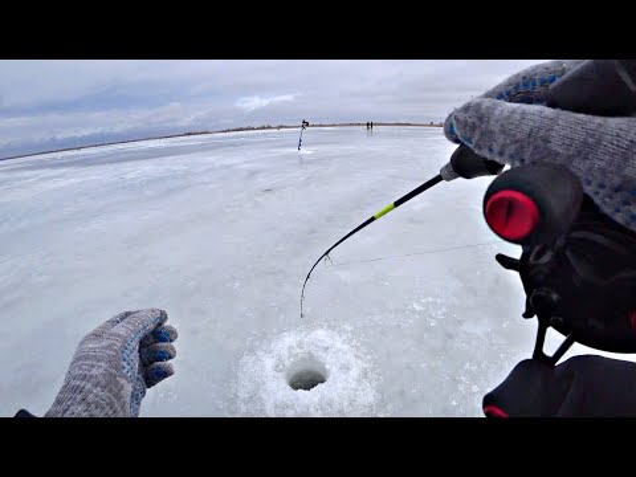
- Find the depth of the gray knitted glove at (117, 366). Answer in millimeters. A rough figure will do. Digits only.
= 354
